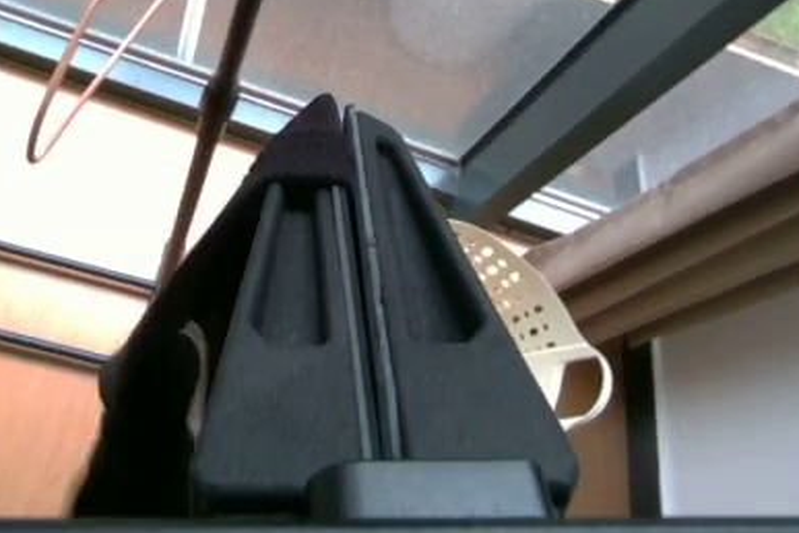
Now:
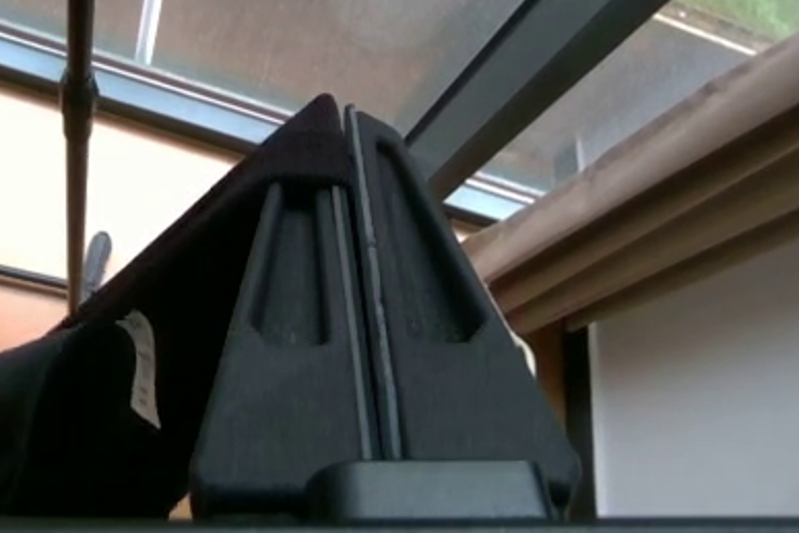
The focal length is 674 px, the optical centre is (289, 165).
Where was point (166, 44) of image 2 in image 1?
[208, 50]
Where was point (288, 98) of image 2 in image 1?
hidden
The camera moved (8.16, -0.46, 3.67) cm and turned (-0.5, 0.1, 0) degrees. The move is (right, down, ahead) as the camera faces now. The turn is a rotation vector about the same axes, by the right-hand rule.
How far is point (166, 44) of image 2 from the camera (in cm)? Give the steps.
Same point in image 1: (208, 50)
Lens distortion: small
With the camera's turn undone = (208, 50) rotated by (0.5, -0.1, 0) degrees = (207, 44)
Shift in x = 207 - 166 = 41 px
Pixels from centre = 207 - 289 = -82 px
Depth = (focal length * move right - pixels from centre * move ahead) / shift = (674 * 8.16 - (-82) * 3.67) / 41 = (5499.84 - (-300.94)) / 41 = 5800.78 / 41 = 141.5 cm
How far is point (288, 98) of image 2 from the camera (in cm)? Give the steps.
Same point in image 1: hidden, so can't triangulate
Depth by eye: about 147.4 cm
